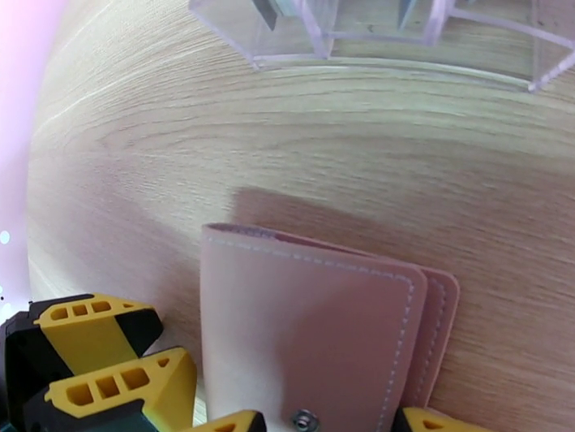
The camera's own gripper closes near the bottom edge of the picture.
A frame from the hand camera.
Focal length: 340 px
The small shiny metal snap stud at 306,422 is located 1 cm from the end effector's fingertips.
